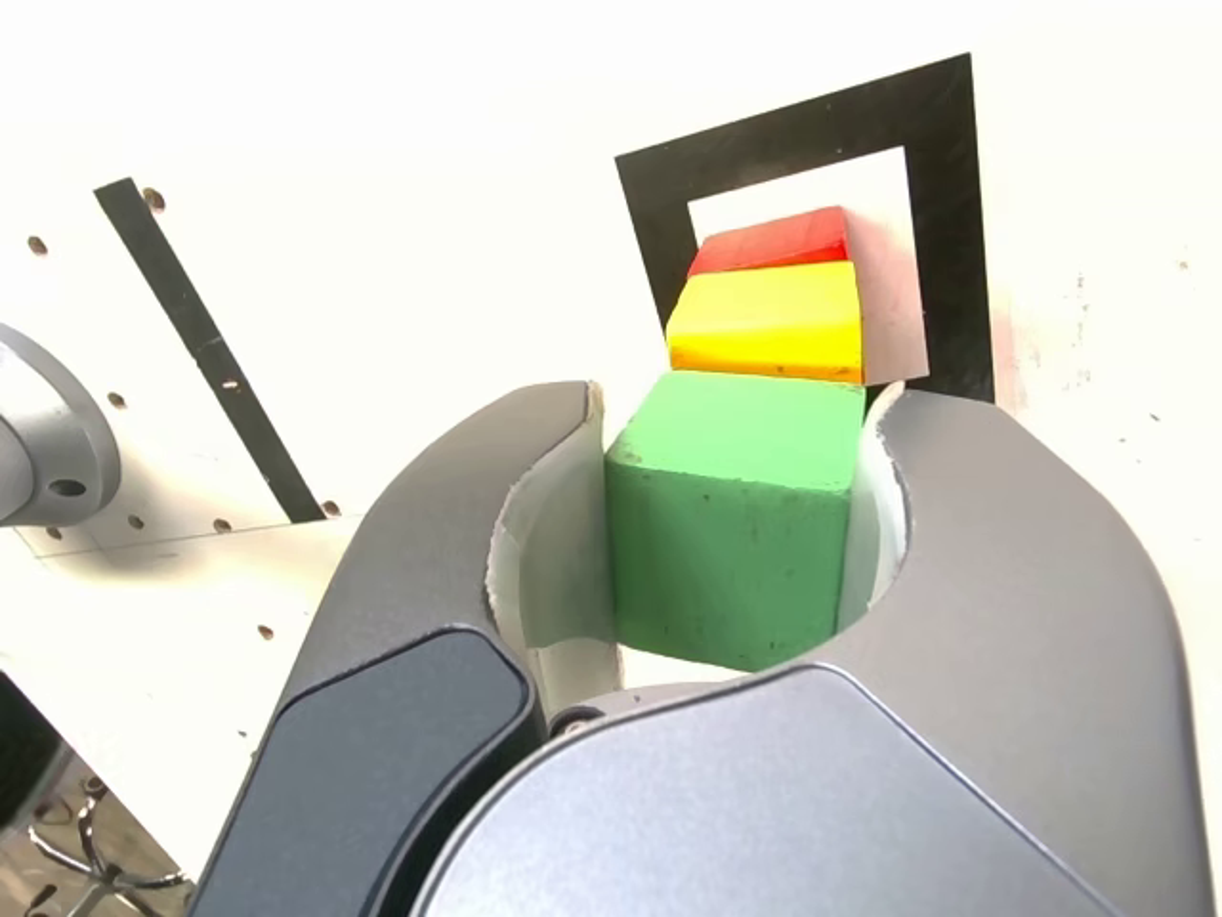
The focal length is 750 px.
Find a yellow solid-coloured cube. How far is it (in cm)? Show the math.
Position in the image: (770, 319)
Edge pixels: (669, 322), (860, 322)
Size in the image = 860 − 669 = 191 px
Physical size ≈ 4.0 cm
Depth = focal length × physical size / size in the image = 750 × 4.0 / 191 = 15.7 cm
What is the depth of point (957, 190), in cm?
20.5
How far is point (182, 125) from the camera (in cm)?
24.8
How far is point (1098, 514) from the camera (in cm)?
7.4
